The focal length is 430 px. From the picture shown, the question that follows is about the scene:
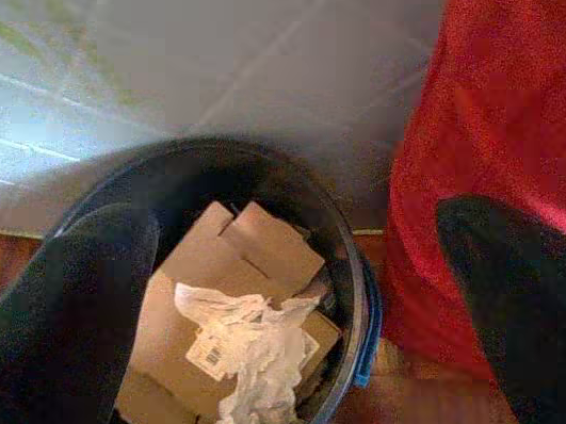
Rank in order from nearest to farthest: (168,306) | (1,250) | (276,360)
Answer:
1. (276,360)
2. (168,306)
3. (1,250)

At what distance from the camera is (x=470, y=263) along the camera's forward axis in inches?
3.41

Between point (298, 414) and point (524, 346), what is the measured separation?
36.2 centimetres

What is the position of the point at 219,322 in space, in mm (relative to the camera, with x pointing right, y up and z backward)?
(-73, -125, -495)

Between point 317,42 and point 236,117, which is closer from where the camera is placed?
point 317,42

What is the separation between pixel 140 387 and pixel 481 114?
41.5cm

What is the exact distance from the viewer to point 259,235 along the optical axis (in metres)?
0.46

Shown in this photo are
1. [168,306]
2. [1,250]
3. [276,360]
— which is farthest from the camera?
[1,250]

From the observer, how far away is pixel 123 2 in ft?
0.86

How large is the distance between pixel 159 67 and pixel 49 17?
75mm

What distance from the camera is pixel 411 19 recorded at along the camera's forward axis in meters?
0.27

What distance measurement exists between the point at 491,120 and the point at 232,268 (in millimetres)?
361

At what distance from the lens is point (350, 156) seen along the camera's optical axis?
0.47 meters

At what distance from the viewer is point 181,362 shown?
47.3 centimetres

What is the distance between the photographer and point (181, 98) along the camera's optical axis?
363 millimetres

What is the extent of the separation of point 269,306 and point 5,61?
324mm

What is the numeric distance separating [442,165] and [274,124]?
0.701ft

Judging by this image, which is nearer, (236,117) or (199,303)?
(236,117)

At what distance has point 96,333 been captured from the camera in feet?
0.23

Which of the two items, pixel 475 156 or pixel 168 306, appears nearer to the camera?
pixel 475 156

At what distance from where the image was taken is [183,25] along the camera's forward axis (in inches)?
11.06

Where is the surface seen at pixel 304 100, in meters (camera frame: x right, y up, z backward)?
(0.018, 0.096, -0.366)

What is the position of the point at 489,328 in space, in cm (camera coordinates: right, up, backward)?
(4.0, -2.3, -8.2)
